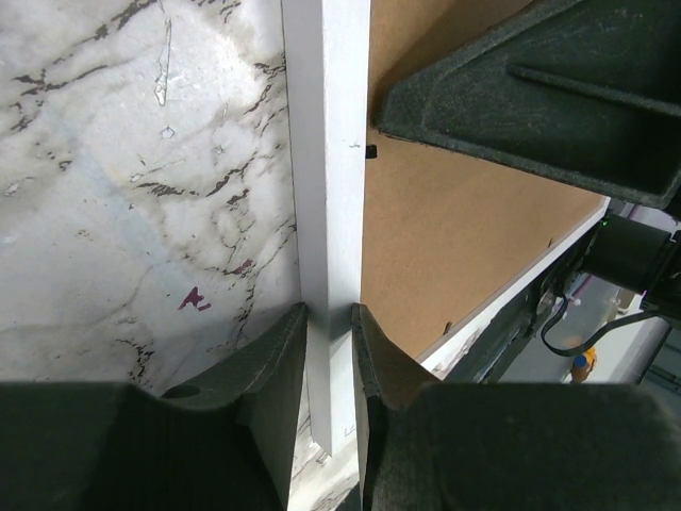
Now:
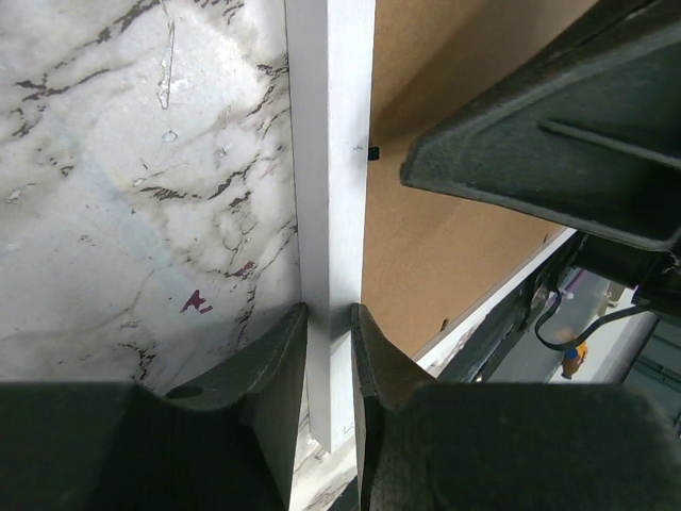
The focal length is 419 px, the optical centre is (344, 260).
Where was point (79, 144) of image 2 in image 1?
[77, 139]
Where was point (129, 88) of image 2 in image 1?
[126, 85]
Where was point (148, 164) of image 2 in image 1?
[145, 160]
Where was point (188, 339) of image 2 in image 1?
[187, 336]
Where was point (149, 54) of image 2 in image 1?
[146, 51]
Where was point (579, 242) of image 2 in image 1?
[585, 247]
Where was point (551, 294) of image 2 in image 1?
[558, 300]
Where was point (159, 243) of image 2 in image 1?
[156, 239]
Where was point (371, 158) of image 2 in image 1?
[369, 156]
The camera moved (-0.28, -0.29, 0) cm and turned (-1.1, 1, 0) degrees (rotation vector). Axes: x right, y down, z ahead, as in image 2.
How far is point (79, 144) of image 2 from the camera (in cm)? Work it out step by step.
In image 1: (77, 139)
Lens distortion: small
Without the rotation = (77, 139) rotated by (1.1, -1, 0) degrees = (65, 129)
Shift in y = 129 - 144 = -15 px
Pixels from centre = 129 - 260 = -131 px
Depth = (focal length * move down - pixels from centre * move ahead) / shift = (419 * (-0.29) - (-131) * 0) / (-15) = (-121.51 - 0) / (-15) = -121.51 / (-15) = 8.1 cm
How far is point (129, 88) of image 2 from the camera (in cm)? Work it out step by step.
In image 1: (126, 85)
Lens distortion: small
Without the rotation = (126, 85) rotated by (1.1, -1, 0) degrees = (115, 74)
Shift in x = 115 - 129 = -14 px
Pixels from centre = 115 - 344 = -229 px
Depth = (focal length * move right - pixels from centre * move ahead) / shift = (419 * (-0.28) - (-229) * 0) / (-14) = (-117.32 - 0) / (-14) = -117.32 / (-14) = 8.4 cm
